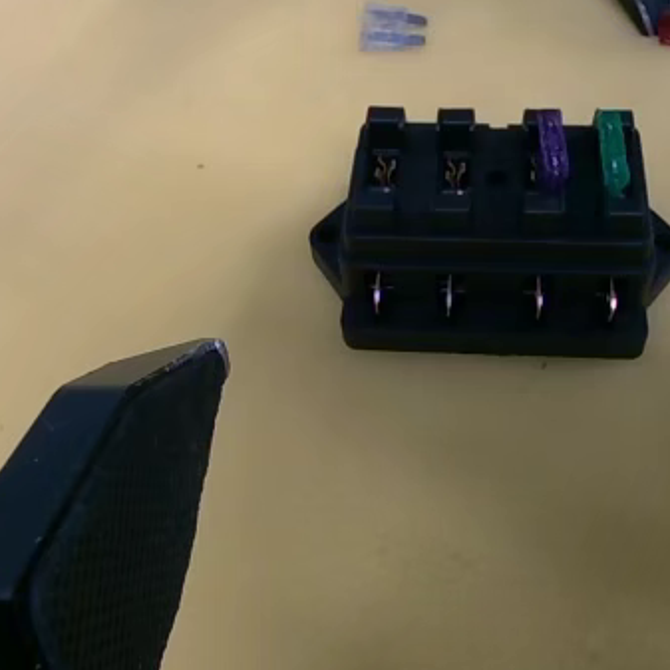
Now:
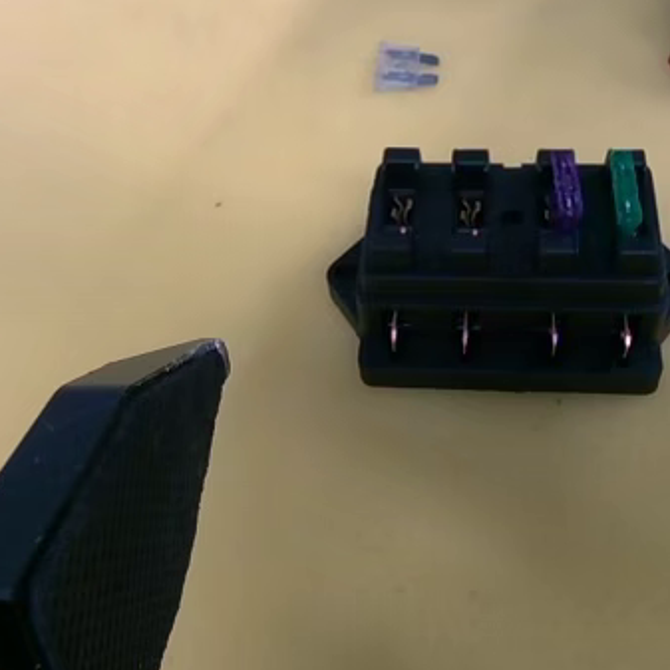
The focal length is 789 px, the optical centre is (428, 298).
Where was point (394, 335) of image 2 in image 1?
[377, 297]
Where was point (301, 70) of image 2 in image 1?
[284, 31]
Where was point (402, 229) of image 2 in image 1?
[386, 189]
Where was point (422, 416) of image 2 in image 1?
[406, 380]
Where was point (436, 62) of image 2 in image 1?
[423, 23]
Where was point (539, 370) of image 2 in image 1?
[524, 334]
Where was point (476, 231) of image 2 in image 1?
[461, 192]
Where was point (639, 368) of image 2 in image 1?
[624, 332]
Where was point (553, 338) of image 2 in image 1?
[538, 301]
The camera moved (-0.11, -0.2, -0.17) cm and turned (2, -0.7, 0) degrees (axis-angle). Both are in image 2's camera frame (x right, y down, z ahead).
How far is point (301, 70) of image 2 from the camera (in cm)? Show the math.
Same point in image 1: (284, 31)
Lens distortion: small
Without the rotation = (284, 31) rotated by (-2, 0.7, 0) degrees = (295, 62)
Disparity in y = 62 − 70 = -8 px, too small to triangulate
Depth by eye ≈ 24.1 cm
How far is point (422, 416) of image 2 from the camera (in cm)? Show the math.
Same point in image 1: (406, 380)
Lens distortion: small
Without the rotation = (406, 380) rotated by (-2, 0.7, 0) degrees = (416, 408)
Disparity in y = 408 − 416 = -8 px, too small to triangulate
Depth by eye ≈ 16.9 cm
